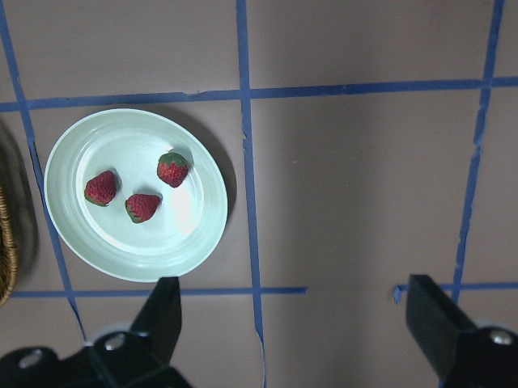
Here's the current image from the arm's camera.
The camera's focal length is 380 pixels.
From the fingertips, how far forward (along the gripper axis) is the strawberry seen at (101, 190)? No need to be exact.
=> 9 inches
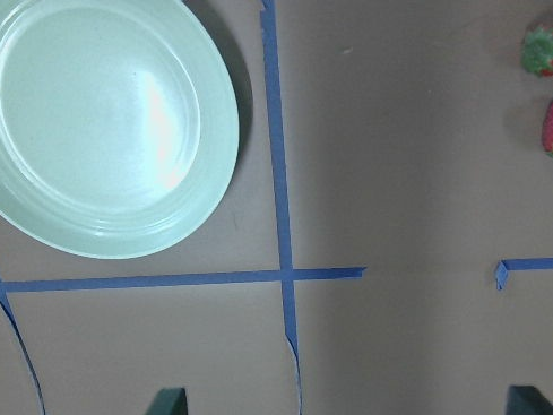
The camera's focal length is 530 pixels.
From the fingertips, how far forward (along the gripper axis) is the strawberry seen at (549, 45)? No need to be exact.
=> 8 inches
